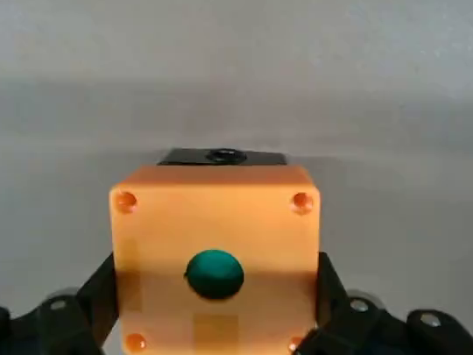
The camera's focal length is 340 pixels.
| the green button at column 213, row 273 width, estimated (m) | 0.022 |
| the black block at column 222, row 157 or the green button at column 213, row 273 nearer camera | green button |
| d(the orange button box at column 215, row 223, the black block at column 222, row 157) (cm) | 6.5 |
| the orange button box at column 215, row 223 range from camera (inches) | 5.0 |
